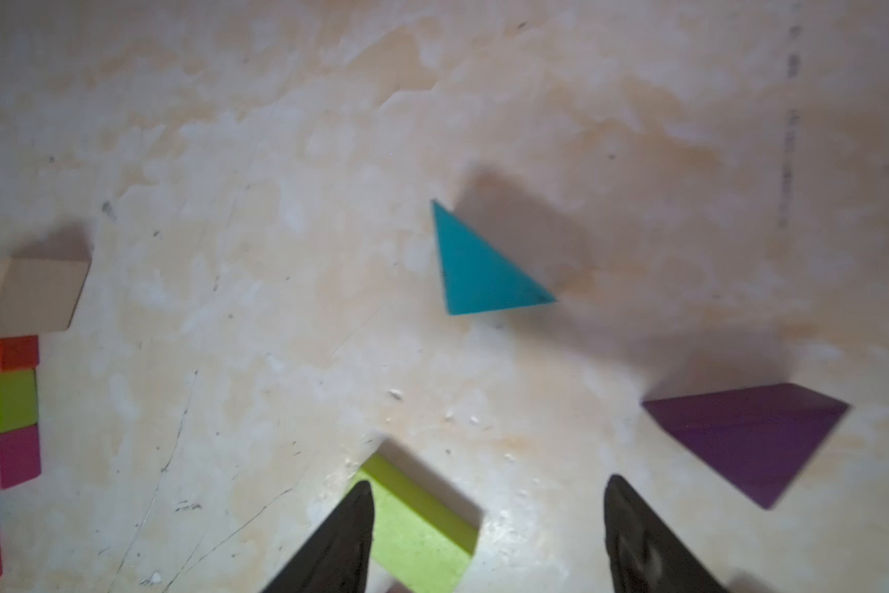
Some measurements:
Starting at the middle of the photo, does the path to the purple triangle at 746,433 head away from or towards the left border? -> away from
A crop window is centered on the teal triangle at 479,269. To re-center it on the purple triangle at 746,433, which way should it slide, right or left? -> right
